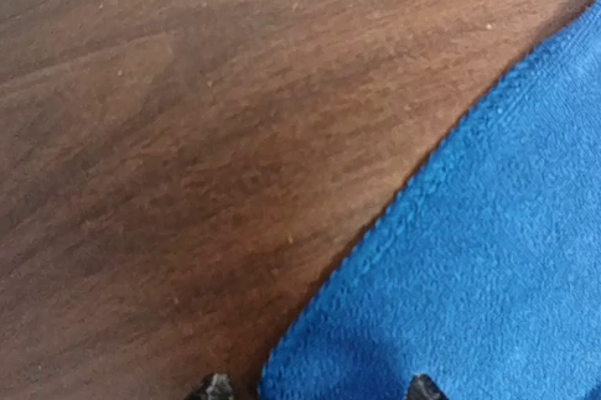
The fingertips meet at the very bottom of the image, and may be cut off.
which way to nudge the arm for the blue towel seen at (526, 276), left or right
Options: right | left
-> right
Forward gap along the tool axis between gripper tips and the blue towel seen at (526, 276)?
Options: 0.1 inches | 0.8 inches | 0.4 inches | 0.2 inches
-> 0.8 inches
